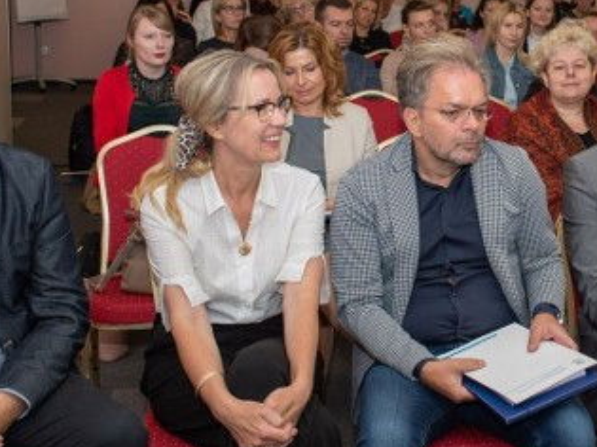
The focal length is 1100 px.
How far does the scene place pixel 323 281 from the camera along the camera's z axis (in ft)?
9.98

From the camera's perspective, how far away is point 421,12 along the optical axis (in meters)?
6.66

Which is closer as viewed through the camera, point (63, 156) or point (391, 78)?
point (391, 78)

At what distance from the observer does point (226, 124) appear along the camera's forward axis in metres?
2.80

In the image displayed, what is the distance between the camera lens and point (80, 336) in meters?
2.84

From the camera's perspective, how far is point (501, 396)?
2.50m

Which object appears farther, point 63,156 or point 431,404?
point 63,156

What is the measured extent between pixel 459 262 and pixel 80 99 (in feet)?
34.7

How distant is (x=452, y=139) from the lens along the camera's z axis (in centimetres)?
281

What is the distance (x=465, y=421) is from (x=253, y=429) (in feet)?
1.89

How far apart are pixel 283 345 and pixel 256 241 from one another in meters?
0.27

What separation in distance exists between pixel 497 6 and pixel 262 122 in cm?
442

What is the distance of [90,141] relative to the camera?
274 inches

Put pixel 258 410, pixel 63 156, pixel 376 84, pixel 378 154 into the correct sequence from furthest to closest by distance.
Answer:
pixel 63 156 → pixel 376 84 → pixel 378 154 → pixel 258 410

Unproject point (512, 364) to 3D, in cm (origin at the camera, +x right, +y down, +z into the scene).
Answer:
(52, 34, 264)

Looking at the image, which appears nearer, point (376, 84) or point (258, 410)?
point (258, 410)

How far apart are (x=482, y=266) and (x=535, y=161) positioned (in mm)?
1070

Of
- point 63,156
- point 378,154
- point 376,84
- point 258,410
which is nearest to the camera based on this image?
point 258,410

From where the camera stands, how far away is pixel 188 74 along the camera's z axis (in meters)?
2.84

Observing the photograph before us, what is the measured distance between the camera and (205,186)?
9.34 feet

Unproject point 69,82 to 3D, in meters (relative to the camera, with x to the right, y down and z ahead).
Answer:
(-2.76, -1.74, 14.09)

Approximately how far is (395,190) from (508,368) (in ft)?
1.85

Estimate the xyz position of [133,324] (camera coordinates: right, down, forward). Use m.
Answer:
(-0.51, 0.32, 3.69)
